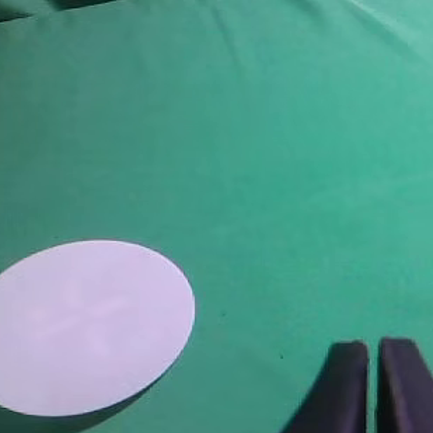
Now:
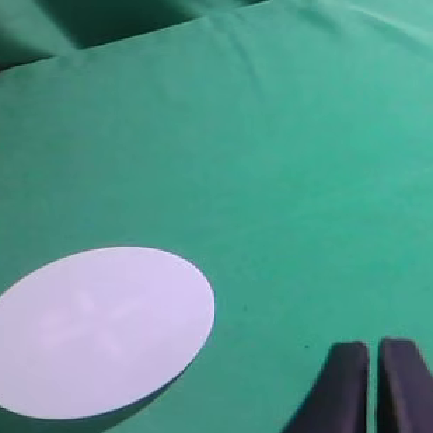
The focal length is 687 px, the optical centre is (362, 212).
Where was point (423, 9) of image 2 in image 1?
[407, 2]
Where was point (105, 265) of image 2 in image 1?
[89, 260]
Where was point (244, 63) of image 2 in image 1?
[226, 45]
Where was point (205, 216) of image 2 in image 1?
[186, 212]
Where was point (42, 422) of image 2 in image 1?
[30, 415]
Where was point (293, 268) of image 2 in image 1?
[271, 274]
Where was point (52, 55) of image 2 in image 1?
[30, 14]
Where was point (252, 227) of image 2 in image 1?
[232, 228]
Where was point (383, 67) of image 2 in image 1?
[364, 64]
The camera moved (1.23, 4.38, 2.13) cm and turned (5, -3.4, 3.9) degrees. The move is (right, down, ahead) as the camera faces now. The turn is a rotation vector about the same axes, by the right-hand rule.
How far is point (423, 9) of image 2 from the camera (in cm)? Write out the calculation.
Match in image 1: (407, 2)
Lens distortion: small
Without the rotation = (407, 2) rotated by (-5, 3.4, -3.9) degrees = (434, 61)
Disparity in y = 61 - 9 = 52 px
Pixels from centre = 61 - 212 = -151 px
Depth = (focal length × move down - pixels from centre × move ahead) / disparity = (687 × 4.38 - (-151) × 2.13) / 52 = (3009.06 - (-321.63)) / 52 = 3330.69 / 52 = 64.1 cm
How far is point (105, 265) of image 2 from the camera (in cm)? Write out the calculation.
Match in image 1: (89, 260)
Lens distortion: small
Without the rotation = (89, 260) rotated by (-5, 3.4, -3.9) degrees = (138, 336)
Disparity in y = 336 - 265 = 71 px
Pixels from centre = 336 - 212 = 124 px
Depth = (focal length × move down - pixels from centre × move ahead) / disparity = (687 × 4.38 - 124 × 2.13) / 71 = (3009.06 - 264.12) / 71 = 2744.94 / 71 = 38.7 cm
